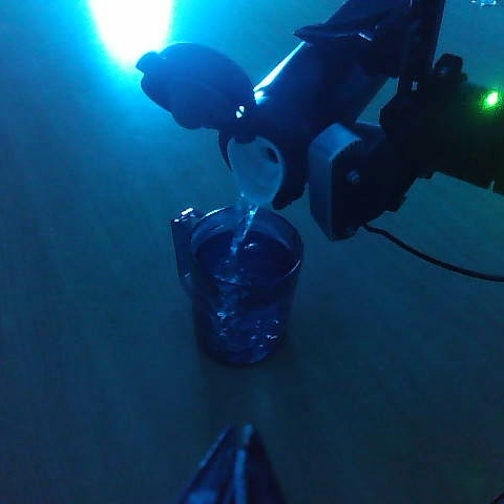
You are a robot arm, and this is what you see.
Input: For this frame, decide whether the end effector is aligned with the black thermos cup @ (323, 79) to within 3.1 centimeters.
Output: no
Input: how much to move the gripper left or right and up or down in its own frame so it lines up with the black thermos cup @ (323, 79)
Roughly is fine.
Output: 3 centimeters to the right, then 3 centimeters up.
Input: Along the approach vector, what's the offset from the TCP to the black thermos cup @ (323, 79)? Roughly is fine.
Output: Approx. 24 centimeters.
